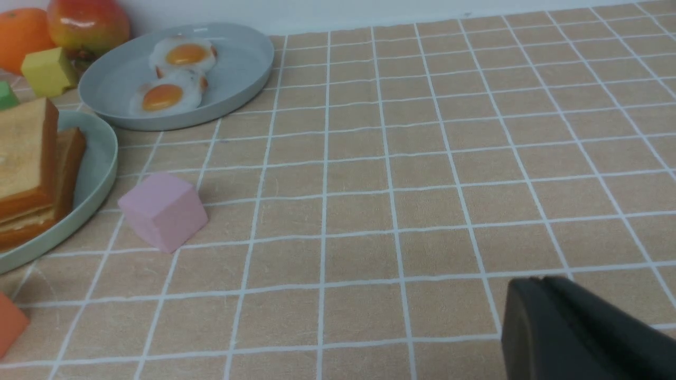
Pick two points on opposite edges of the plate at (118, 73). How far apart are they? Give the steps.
Actual size ≈ 18.1 cm
Edge pixels: (81, 99), (273, 56)
Size in the image = √((273 − 81)² + (99 − 56)²) = 197 px
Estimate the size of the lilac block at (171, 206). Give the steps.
Actual size ≈ 5.1 cm
Edge pixels: (135, 233), (194, 189)
Size in the image = √((194 − 135)² + (233 − 189)²) = 74 px
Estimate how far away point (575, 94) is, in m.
0.408
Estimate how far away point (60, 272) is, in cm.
31.2
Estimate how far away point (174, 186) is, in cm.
31.1
